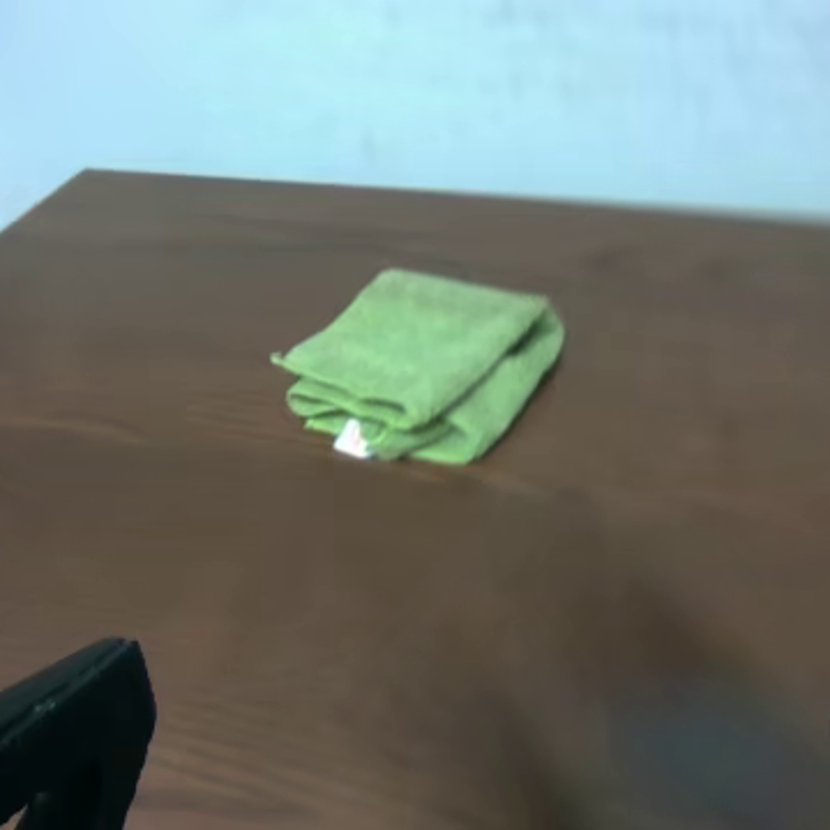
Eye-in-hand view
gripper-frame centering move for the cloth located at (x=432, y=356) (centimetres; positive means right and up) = (-3.4, -9.5)
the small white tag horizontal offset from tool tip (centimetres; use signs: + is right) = -7.9
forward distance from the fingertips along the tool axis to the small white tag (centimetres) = 31.4
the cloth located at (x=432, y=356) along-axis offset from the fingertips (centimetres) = 35.3
